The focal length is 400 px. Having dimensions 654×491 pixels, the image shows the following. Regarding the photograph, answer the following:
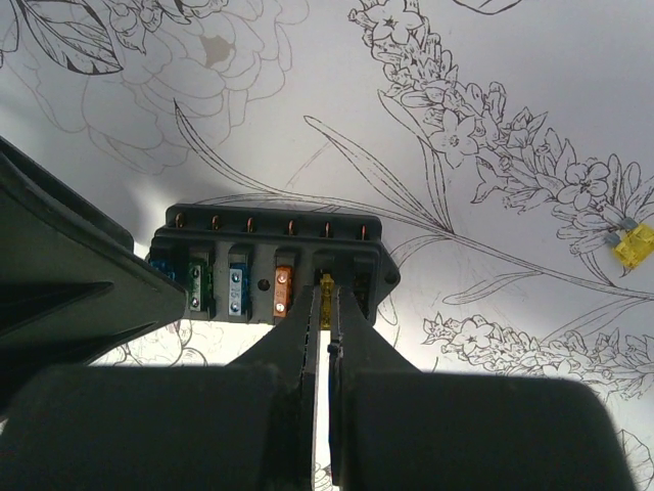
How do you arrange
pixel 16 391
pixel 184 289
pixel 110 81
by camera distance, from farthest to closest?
pixel 110 81, pixel 184 289, pixel 16 391

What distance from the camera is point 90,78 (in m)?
0.168

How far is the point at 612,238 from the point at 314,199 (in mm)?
136

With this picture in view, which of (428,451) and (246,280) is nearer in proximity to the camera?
(428,451)

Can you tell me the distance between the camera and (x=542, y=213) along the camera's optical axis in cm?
17.8

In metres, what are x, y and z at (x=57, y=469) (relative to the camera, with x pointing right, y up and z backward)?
(-0.020, -0.016, -0.029)

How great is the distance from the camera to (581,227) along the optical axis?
180mm

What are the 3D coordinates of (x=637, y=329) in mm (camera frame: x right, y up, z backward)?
(148, -39, -191)

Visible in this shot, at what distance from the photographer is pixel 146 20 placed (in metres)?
0.162

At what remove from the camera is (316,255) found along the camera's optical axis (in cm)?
15.7

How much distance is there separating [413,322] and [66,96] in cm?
18.4

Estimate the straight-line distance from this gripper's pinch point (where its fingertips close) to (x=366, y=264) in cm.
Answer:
2.4

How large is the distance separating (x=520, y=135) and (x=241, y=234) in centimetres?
12.4

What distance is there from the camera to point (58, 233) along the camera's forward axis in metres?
0.100

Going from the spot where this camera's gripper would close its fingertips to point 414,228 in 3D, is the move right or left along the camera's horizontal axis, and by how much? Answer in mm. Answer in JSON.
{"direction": "right", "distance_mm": 44}

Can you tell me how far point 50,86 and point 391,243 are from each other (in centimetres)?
16.2

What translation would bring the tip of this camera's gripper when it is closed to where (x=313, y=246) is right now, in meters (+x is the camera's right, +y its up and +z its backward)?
(-0.001, 0.019, -0.010)

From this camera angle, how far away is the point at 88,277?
0.367 feet

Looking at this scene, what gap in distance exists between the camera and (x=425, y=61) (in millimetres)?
164

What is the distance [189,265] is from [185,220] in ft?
0.082

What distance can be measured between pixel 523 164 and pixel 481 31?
5.7 cm

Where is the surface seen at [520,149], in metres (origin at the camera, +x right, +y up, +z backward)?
(0.082, 0.042, -0.172)

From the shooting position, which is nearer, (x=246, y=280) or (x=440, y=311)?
(x=246, y=280)

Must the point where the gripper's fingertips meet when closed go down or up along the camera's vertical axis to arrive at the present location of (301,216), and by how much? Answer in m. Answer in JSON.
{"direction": "up", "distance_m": 0.031}

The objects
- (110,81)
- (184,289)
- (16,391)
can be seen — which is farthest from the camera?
(110,81)

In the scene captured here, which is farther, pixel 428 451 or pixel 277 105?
pixel 277 105

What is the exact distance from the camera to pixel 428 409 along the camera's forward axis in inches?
1.27
